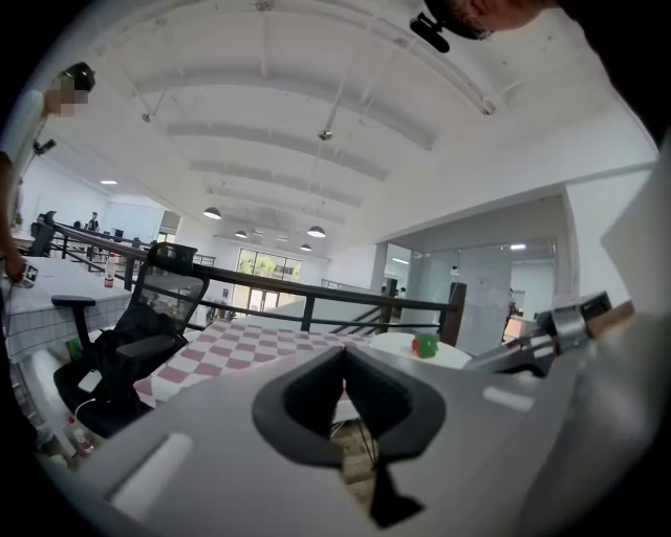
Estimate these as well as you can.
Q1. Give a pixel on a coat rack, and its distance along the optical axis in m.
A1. I can't spot any coat rack.

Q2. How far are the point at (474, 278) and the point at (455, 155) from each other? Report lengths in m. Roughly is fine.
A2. From the point at (474, 278) to the point at (455, 155) it is 2.7 m.

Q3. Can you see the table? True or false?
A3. true

